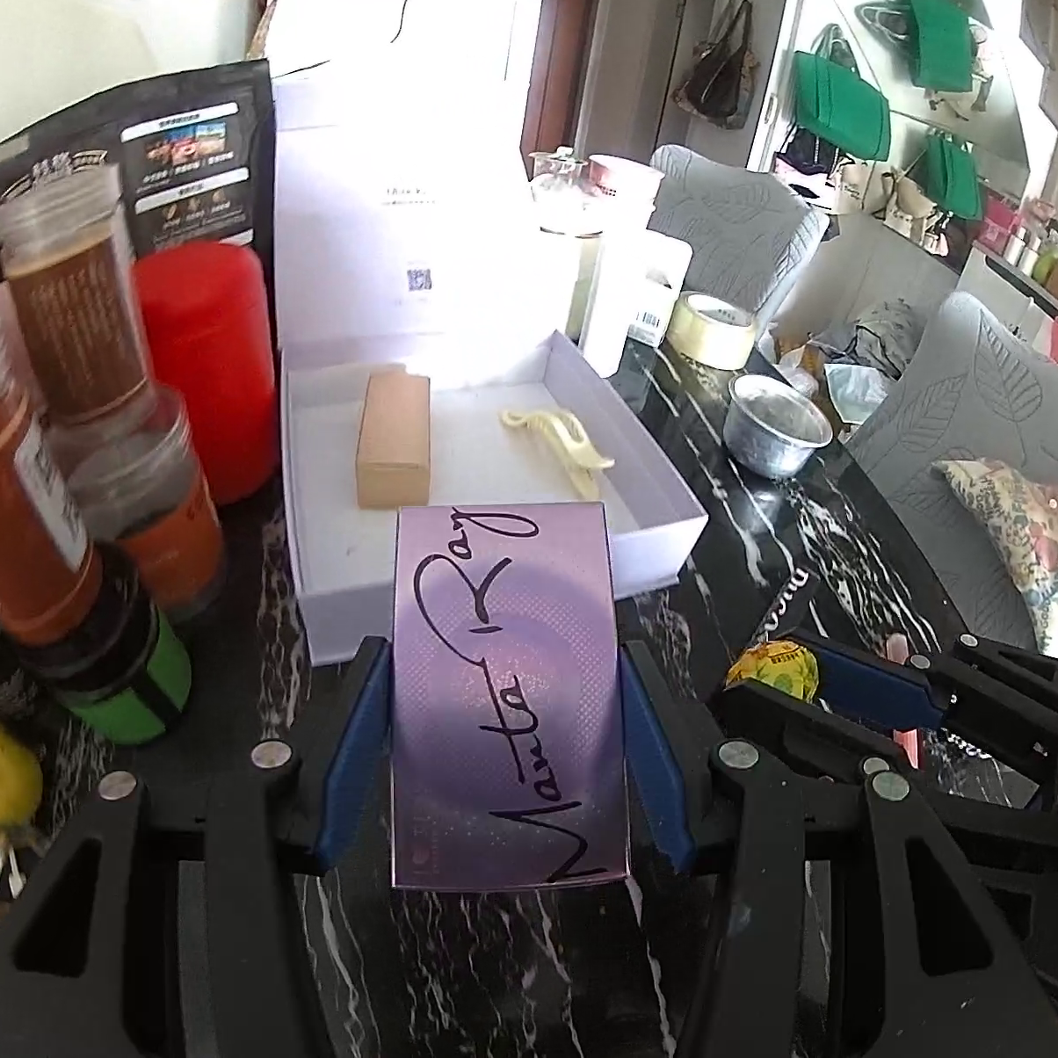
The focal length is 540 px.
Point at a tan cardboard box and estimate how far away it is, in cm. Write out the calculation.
Location: (395, 442)
Endpoints: (358, 438), (431, 438)
Span in pixels = 431 − 358 = 73 px
Physical span ≈ 4.5 cm
Depth = focal length × physical span ÷ span in pixels = 540 × 4.5 ÷ 73 = 33.3 cm
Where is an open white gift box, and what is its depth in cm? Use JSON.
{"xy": [324, 602], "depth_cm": 22.9}
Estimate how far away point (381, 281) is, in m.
0.381
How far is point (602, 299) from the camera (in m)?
0.440
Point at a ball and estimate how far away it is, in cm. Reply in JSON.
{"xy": [774, 670], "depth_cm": 13.0}
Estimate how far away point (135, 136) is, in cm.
22.8
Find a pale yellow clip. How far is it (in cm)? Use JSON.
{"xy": [562, 438], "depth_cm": 35.6}
